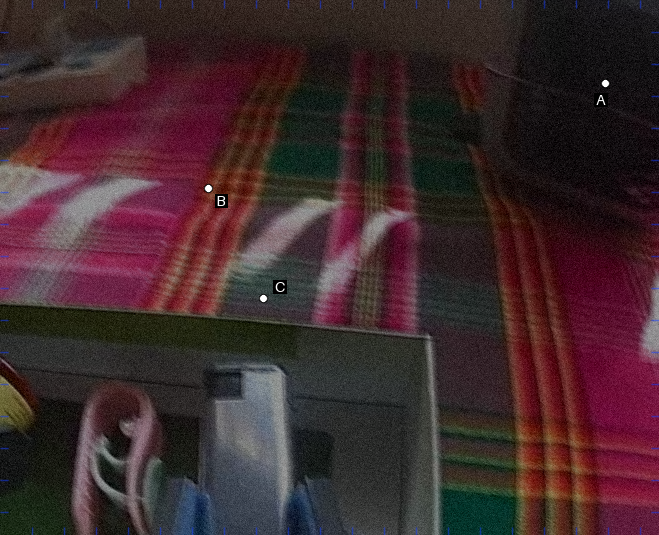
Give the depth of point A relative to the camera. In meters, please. I'd estimate 0.227 meters.
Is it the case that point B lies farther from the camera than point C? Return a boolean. true
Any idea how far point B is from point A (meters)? 0.203 meters
